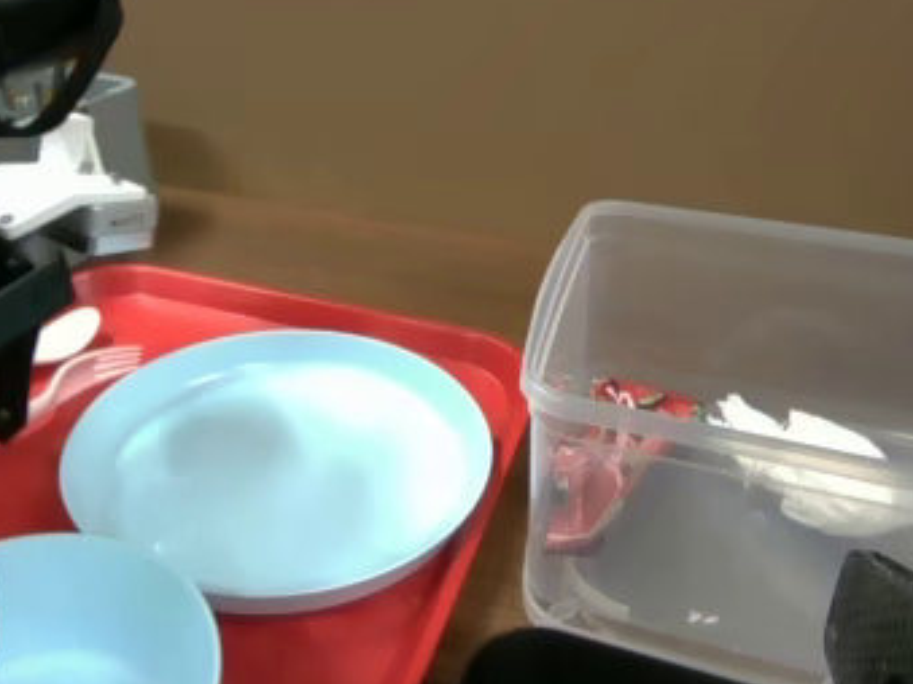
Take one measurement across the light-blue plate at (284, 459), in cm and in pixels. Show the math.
Real size ≈ 18.1 cm
Opposite edges: (60, 472), (488, 472)
Size in the image = 488 − 60 = 428 px
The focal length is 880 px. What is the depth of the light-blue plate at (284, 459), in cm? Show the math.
Depth = focal length × real size ÷ size in the image = 880 × 18.1 ÷ 428 = 37.2 cm
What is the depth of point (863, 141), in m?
0.54
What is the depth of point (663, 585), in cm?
29.6
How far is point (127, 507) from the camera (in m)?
0.36
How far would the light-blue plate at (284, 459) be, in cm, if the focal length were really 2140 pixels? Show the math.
Depth = focal length × real size ÷ size in the image = 2140 × 18.1 ÷ 428 = 90.5 cm
